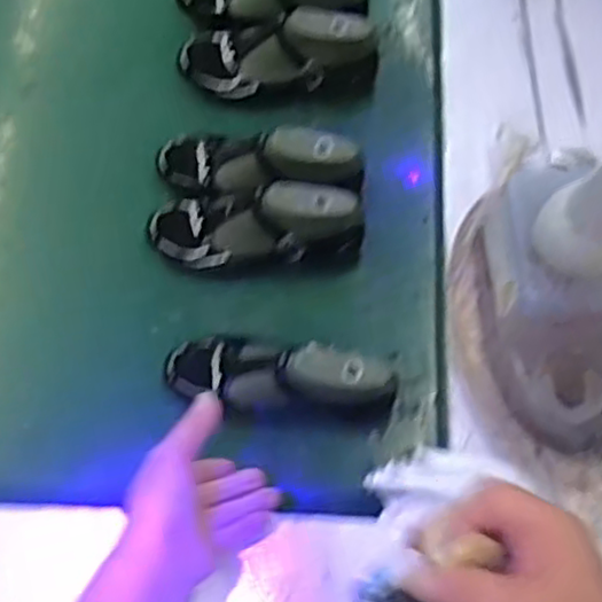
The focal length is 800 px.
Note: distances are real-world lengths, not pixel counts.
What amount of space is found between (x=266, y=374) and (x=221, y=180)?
8.47 inches

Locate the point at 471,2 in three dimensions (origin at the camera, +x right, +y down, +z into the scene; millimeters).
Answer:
(181, -316, 861)

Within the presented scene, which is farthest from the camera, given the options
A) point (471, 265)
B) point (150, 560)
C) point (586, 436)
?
point (471, 265)

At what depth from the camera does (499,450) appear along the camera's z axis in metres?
0.660

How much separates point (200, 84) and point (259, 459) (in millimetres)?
410

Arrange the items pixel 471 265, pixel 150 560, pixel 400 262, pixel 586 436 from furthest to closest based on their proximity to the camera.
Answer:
pixel 400 262
pixel 471 265
pixel 586 436
pixel 150 560

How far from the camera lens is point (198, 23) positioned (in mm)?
912

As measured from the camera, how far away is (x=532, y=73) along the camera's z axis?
822mm

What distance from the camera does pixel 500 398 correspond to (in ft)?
2.231

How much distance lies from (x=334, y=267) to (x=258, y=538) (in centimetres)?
30.0

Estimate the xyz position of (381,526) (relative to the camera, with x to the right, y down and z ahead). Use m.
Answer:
(0.066, 0.186, 0.656)

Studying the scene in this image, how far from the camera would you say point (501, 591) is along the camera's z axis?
387 mm

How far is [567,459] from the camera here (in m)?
0.655

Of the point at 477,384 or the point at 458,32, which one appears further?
the point at 458,32

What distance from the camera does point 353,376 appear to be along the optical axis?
26.46 inches

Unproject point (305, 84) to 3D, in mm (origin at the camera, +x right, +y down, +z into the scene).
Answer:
(5, -229, 856)

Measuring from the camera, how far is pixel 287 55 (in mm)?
835

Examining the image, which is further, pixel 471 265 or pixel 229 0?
pixel 229 0

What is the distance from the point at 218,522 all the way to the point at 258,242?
0.267m

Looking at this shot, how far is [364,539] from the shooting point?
0.650 m

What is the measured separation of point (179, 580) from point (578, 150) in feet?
1.836

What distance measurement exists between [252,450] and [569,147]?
428mm

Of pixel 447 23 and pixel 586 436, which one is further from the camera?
pixel 447 23
